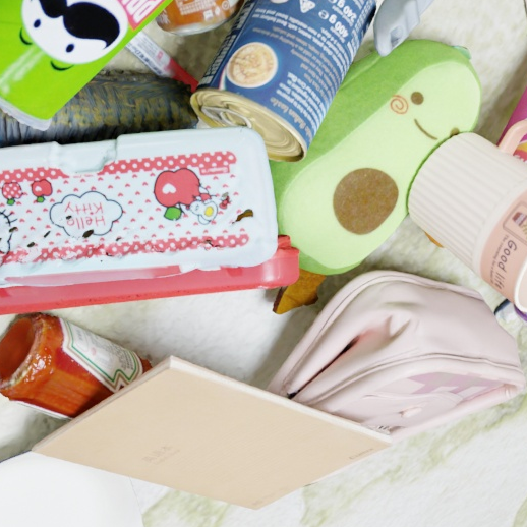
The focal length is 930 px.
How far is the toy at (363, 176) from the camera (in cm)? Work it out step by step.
Endpoints: (475, 69), (273, 311)
Actual size ≈ 22.6 cm
Size in pixels = sqrt((475 - 273)^2 + (311 - 69)^2) = 315 px
Distance from the camera = focal length * actual size / size in pixels = 930 * 22.6 / 315 = 66.7 cm
